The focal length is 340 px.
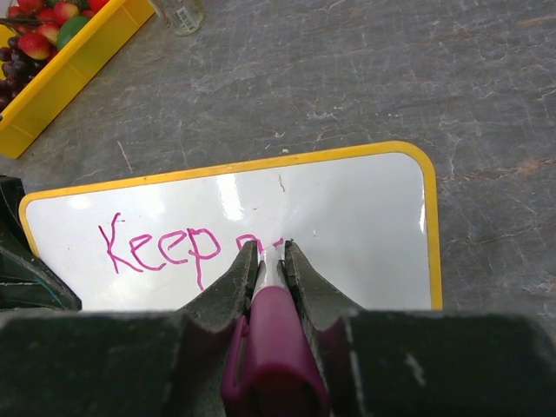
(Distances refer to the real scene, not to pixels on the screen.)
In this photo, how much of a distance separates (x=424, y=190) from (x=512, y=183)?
173mm

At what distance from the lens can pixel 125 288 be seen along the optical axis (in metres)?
0.257

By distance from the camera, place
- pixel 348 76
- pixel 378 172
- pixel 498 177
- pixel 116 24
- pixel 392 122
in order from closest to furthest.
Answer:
pixel 378 172 → pixel 498 177 → pixel 392 122 → pixel 348 76 → pixel 116 24

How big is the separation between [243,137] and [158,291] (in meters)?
0.222

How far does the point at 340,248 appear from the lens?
200mm

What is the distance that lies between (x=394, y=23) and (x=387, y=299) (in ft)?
1.151

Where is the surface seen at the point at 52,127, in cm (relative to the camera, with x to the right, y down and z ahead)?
(-36.1, -13.2, 54.2)

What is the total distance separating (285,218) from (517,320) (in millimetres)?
172

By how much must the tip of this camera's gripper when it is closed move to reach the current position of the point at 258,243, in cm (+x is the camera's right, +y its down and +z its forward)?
(-0.9, 0.4, 6.5)

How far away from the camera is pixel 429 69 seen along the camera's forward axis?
36.4 cm

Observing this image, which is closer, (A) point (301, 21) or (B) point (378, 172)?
(B) point (378, 172)

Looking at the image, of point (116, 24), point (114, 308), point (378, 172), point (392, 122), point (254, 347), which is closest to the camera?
point (254, 347)

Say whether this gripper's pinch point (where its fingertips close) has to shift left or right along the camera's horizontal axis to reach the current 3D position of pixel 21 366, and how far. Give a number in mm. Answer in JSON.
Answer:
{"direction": "left", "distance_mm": 22}

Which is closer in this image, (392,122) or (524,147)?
(524,147)

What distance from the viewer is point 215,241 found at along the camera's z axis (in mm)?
223

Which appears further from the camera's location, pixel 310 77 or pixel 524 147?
pixel 310 77

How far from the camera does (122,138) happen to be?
1.569 feet

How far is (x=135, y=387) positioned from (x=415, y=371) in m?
0.026

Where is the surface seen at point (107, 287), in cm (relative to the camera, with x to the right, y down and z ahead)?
(-13.1, 6.1, 26.2)

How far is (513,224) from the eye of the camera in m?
0.281

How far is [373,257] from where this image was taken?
0.196m

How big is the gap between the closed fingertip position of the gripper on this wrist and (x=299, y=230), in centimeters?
5.8

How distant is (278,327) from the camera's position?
0.077 m

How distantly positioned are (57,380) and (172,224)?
0.205 m

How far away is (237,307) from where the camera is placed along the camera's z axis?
0.266 feet

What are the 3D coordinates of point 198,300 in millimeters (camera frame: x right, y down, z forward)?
(-20, 23, 86)

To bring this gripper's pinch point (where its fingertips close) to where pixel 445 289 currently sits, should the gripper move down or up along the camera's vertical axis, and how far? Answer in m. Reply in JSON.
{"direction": "down", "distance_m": 0.049}
